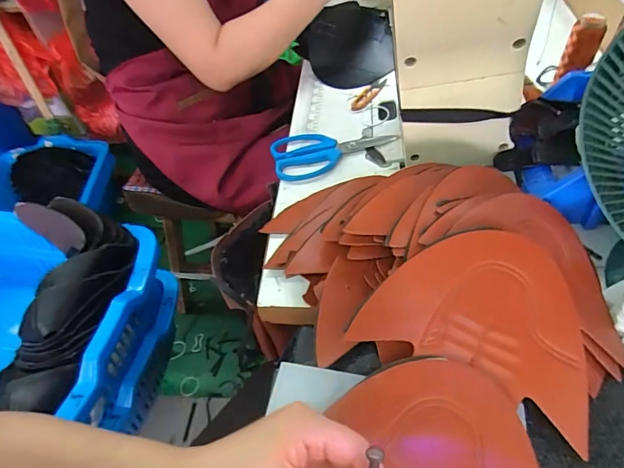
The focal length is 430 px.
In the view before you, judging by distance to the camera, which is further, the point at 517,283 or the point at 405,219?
the point at 405,219

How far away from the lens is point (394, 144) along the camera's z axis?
61.5cm

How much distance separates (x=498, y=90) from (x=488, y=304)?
244mm

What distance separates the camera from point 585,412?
0.32m

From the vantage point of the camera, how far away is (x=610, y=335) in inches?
14.98

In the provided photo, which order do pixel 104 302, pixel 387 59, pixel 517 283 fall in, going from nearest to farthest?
pixel 517 283, pixel 104 302, pixel 387 59

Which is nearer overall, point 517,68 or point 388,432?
point 388,432

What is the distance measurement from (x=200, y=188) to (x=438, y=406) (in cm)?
64.5

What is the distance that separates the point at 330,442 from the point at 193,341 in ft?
3.63

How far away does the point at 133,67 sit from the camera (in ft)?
2.48

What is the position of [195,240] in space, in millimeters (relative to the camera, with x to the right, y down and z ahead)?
(-337, 19, 1247)

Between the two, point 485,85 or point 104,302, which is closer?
point 485,85

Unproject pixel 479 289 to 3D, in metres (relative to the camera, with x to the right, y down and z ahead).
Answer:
(0.145, 0.048, 0.362)

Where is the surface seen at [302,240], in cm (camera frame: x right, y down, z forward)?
(-1.0, 0.8, 45.9)

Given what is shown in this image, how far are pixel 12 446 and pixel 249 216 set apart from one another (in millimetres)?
387

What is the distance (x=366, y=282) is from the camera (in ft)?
1.34

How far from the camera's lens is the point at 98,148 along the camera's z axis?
5.191 feet

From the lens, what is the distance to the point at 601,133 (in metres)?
0.33

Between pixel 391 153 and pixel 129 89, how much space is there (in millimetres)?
503

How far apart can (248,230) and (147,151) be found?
34.8 centimetres

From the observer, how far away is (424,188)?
42.6 cm

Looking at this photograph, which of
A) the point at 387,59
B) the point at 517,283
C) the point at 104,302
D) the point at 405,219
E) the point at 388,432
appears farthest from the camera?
the point at 387,59

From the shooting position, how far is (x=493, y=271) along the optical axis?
1.201 ft
